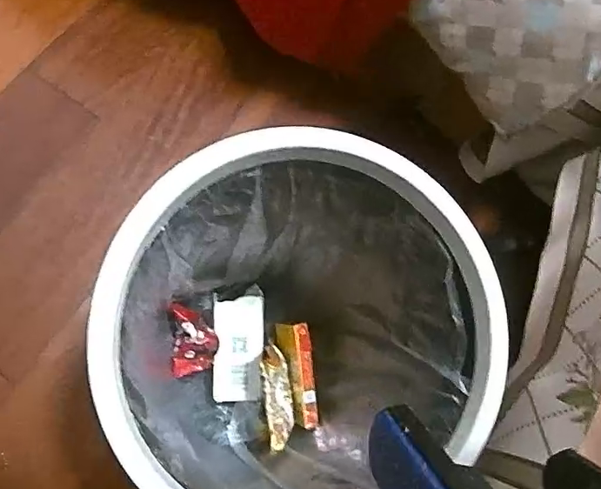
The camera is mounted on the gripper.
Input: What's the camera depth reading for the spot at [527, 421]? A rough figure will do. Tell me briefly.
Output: About 36 centimeters from the camera.
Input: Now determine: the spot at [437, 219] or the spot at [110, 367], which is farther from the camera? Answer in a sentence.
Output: It's the spot at [437, 219].
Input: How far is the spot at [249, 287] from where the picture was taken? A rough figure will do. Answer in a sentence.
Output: It's about 51 centimeters away.
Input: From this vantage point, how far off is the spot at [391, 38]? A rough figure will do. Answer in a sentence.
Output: The camera is 63 centimeters from the spot at [391, 38].
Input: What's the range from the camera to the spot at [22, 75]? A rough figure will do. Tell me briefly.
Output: Maybe 56 centimeters.
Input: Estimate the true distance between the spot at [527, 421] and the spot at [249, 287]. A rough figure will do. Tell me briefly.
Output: Around 29 centimeters.
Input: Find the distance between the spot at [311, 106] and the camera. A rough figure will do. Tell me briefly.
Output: Maybe 65 centimeters.
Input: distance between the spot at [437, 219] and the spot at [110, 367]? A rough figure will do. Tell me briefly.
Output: Roughly 21 centimeters.
